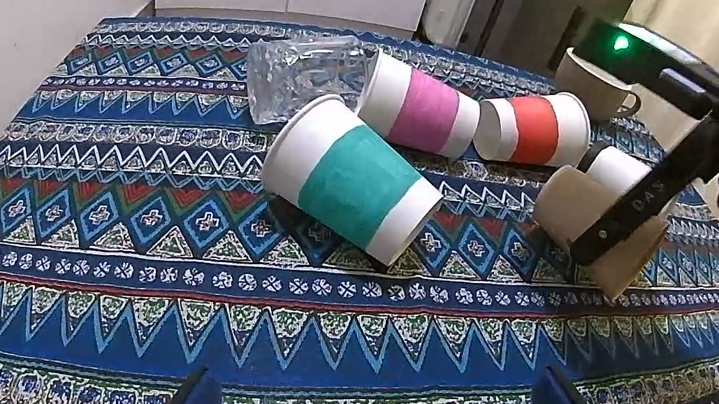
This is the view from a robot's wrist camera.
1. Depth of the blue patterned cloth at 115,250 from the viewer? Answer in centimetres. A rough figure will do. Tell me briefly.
The blue patterned cloth at 115,250 appears at a camera distance of 22 cm.
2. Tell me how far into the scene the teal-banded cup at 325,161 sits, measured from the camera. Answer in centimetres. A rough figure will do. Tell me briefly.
From where the picture was taken, the teal-banded cup at 325,161 is about 23 cm away.
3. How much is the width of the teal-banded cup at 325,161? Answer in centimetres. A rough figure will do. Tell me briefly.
To fit around the teal-banded cup at 325,161, the fingers should spread 6 cm.
